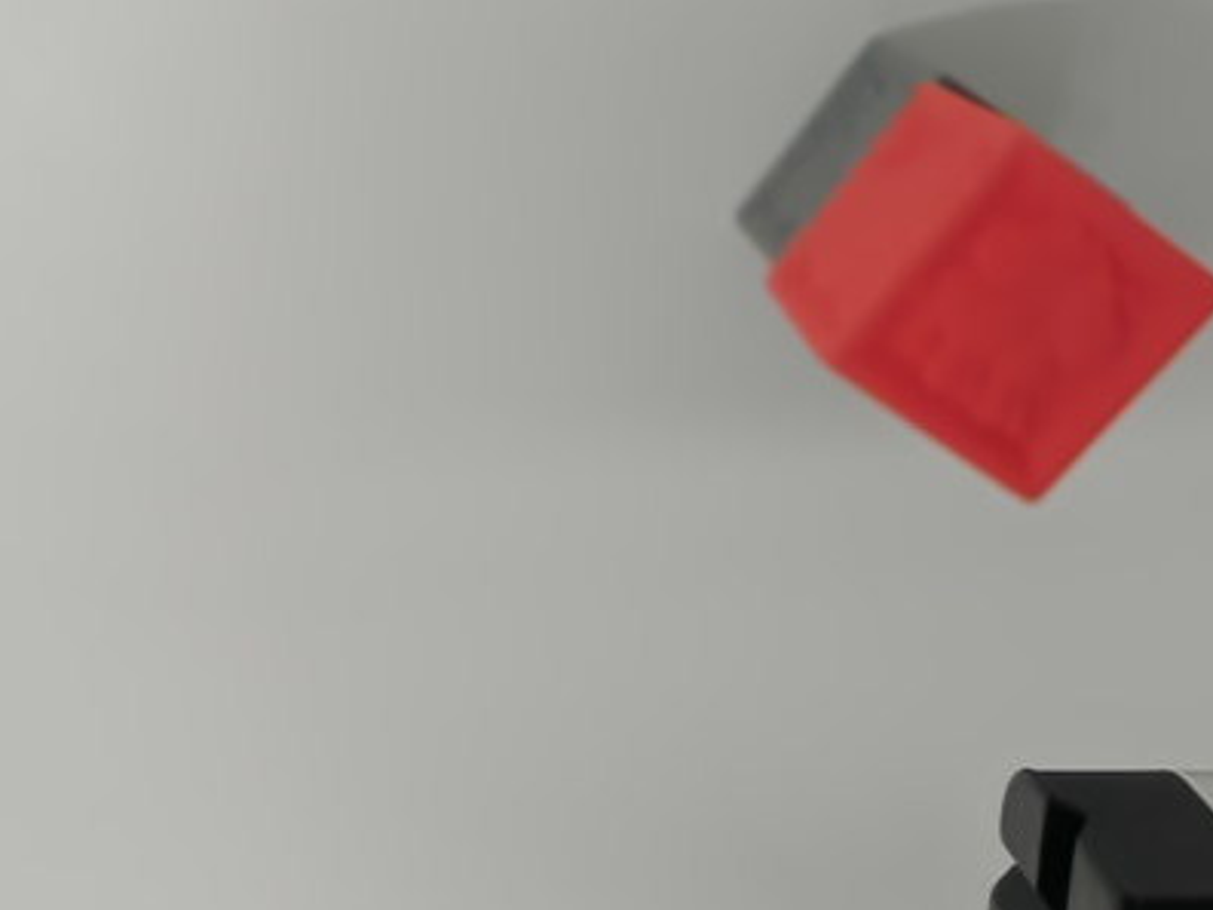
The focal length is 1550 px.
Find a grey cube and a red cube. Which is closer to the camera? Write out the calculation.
Grey cube: pixel (837, 154), depth ≈ 36.5 cm
Red cube: pixel (997, 286), depth ≈ 29.3 cm
Compare the depths: 29.3 < 36.5
Answer: red cube
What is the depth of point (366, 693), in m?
0.442
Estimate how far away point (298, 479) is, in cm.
41.9
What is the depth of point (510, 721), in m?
0.446
